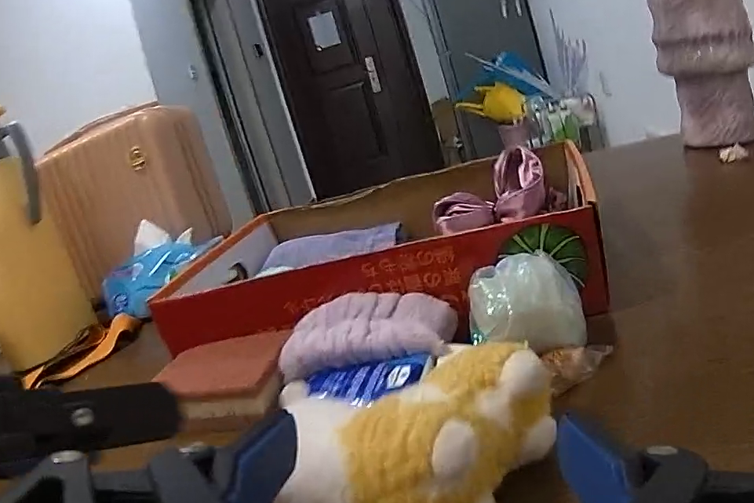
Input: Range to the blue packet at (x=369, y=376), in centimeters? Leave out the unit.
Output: 30.9
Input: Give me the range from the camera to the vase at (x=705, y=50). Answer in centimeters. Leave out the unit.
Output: 59.8
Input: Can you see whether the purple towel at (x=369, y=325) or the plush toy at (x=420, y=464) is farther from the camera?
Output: purple towel
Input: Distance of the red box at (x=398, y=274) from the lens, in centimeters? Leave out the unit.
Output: 36.4
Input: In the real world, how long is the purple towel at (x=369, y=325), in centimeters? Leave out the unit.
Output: 10.6
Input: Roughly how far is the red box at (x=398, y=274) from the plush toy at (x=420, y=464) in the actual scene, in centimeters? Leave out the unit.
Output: 18.4
